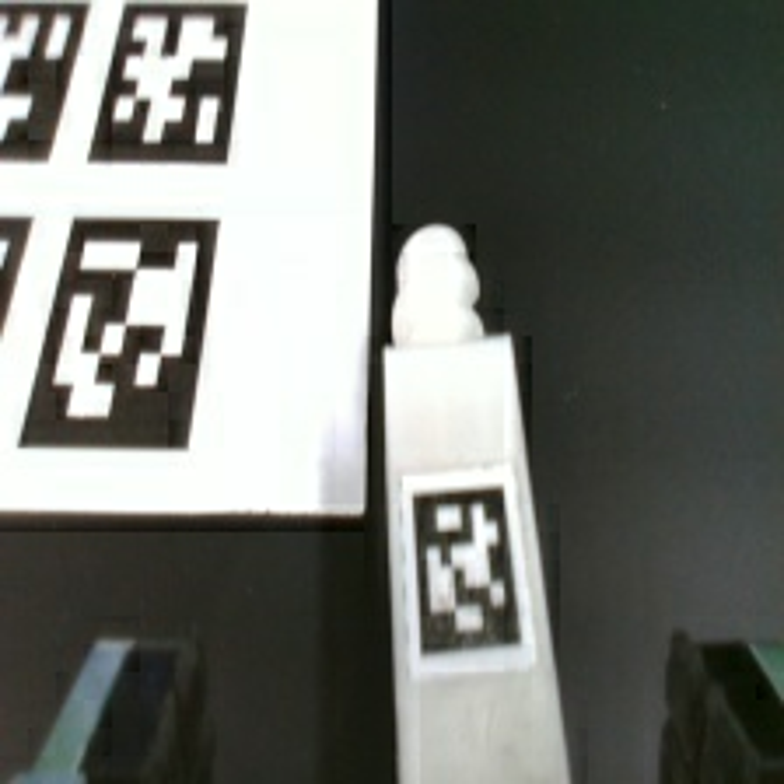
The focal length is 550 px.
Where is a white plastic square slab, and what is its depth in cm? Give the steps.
Location: (187, 330)
Endpoints: (15, 257), (369, 257)
Size in pixels = 369 - 15 = 354 px
Actual size ~ 11.0 cm
Depth = focal length * actual size / size in pixels = 550 * 11.0 / 354 = 17.1 cm
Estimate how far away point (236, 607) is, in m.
0.14
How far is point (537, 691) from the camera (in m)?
0.10
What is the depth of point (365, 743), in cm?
12.8
